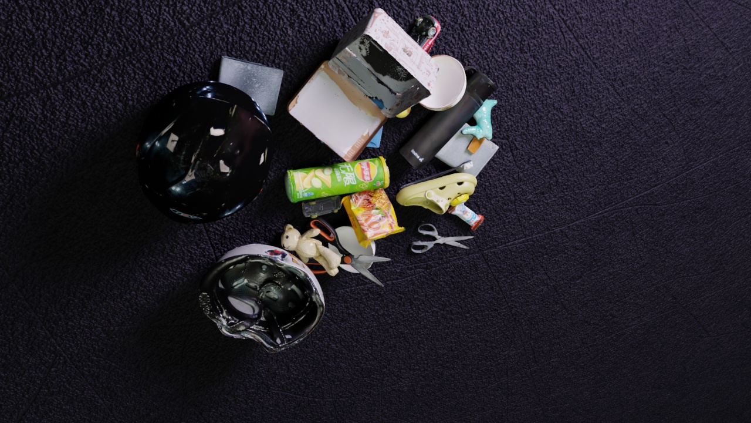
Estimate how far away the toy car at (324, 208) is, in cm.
120.5
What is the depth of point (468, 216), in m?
1.321
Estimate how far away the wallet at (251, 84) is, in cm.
104.5
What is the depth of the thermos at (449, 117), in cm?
117.2
